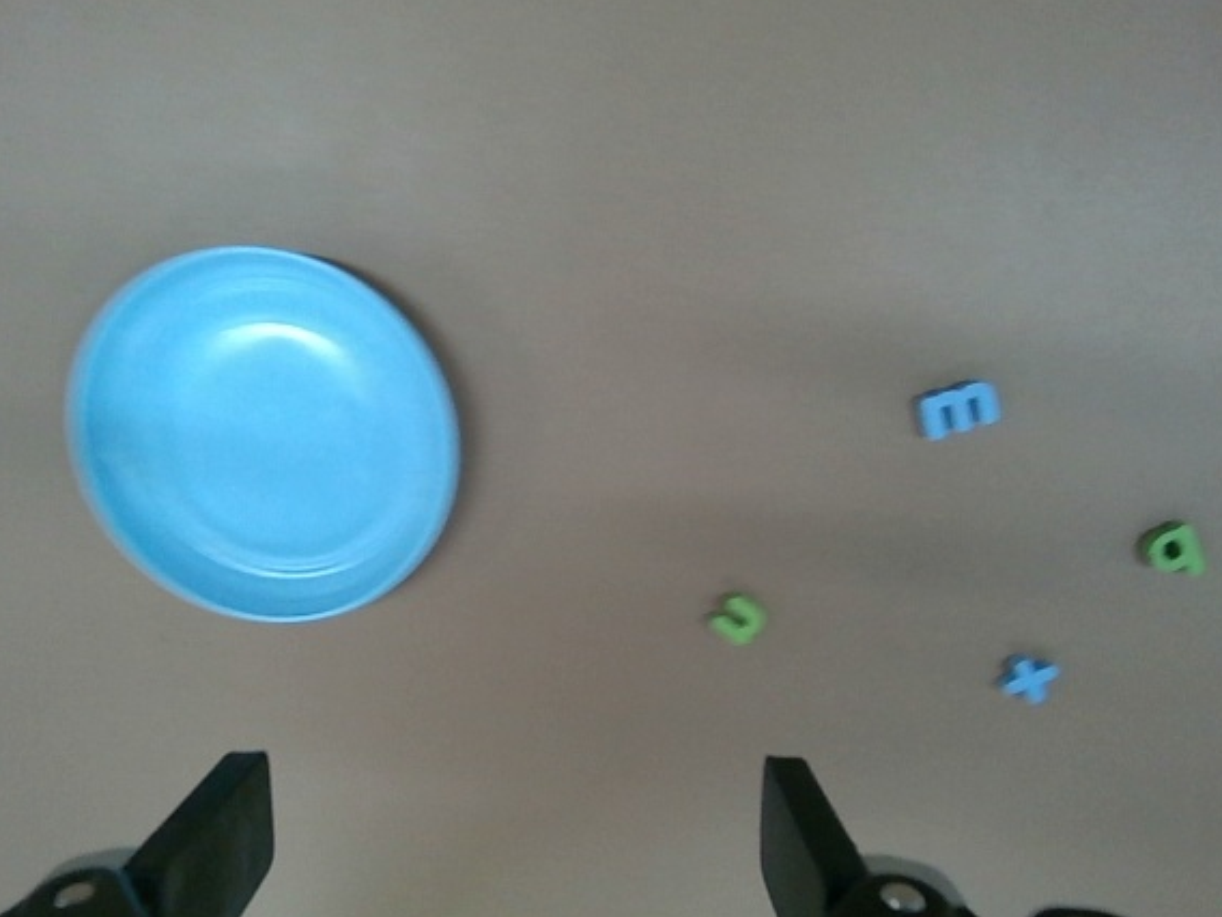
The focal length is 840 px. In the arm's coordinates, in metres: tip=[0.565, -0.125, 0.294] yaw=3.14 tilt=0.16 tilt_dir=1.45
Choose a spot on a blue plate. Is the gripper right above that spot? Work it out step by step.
Blue plate: at (267, 450)
Going straight down, the gripper lands at: (559, 464)
Offset right in the image ≈ -0.159 m
Offset up in the image ≈ 0.011 m
Image right, in the arm's axes = (cos(yaw), sin(yaw)) = (cos(3.14), sin(3.14)) = (-1.000, 0.002)
Image up, in the arm's axes = (-sin(yaw), cos(yaw)) = (-0.002, -1.000)
Move = offset right × image right + offset up × image up = -0.159 × (-1.000, 0.002) + 0.011 × (-0.002, -1.000) = (0.159, -0.011) m
Target = tip + move = (0.565, -0.125) + (0.159, -0.011) = (0.724, -0.136) m
Length of the move = √(0.159² + (-0.011)²) = 0.159 m
Lined up (within 0.02 m)? 0.159 ≥ 0.02, so no
